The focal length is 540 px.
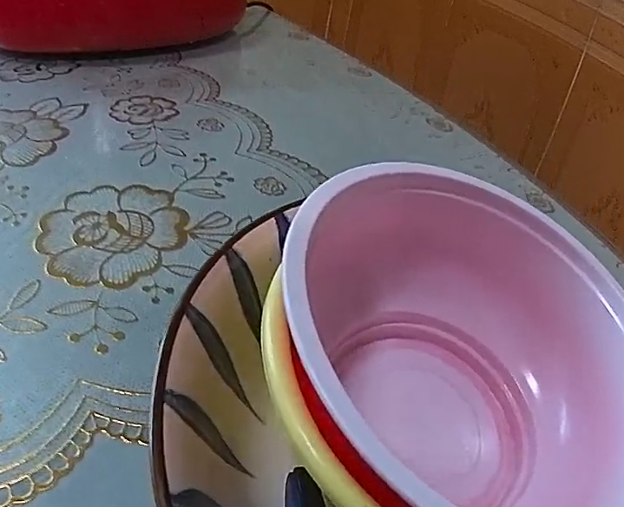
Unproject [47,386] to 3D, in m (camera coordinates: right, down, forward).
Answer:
(-0.109, 0.053, 0.196)

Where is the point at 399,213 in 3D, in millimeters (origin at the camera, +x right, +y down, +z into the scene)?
(26, -12, 156)

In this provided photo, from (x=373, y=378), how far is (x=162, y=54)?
1.553ft

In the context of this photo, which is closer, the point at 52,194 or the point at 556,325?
the point at 556,325

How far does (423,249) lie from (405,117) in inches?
13.63

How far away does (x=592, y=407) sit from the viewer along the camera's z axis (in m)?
0.141

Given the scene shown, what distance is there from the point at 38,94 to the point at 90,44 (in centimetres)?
8.9

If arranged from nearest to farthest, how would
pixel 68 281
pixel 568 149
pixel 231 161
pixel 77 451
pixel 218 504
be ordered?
pixel 218 504 < pixel 77 451 < pixel 68 281 < pixel 231 161 < pixel 568 149

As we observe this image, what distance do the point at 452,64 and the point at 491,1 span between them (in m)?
0.213

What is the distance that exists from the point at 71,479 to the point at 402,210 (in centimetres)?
14.8

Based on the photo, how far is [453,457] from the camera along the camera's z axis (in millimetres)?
141

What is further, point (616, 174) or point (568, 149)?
point (568, 149)

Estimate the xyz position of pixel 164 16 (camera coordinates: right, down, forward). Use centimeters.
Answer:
(-13.8, -24.2, 48.5)

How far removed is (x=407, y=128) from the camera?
0.461m

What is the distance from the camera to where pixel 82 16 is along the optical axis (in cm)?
45.0

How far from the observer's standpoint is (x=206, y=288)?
12.7 cm

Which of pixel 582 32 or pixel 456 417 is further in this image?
pixel 582 32

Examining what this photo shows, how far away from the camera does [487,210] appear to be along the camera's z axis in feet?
0.526

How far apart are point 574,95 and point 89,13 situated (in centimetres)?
97.3

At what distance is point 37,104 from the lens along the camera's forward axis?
1.298 ft

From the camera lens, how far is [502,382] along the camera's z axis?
6.26 inches

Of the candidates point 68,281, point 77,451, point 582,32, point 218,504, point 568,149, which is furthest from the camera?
point 568,149

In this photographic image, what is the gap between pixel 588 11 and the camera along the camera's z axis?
0.935m
